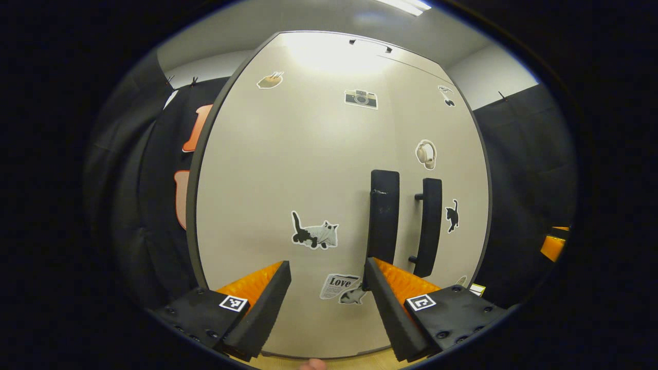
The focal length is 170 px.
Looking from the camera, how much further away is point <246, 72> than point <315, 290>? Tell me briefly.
Depth-wise, point <246, 72> exceeds point <315, 290> by 1.7 inches.
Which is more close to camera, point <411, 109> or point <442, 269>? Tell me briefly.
Measured from the camera, the closer of point <411, 109> and point <442, 269> is point <442, 269>.
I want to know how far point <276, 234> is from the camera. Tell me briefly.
Point <276, 234> appears at a camera distance of 6.9 inches.
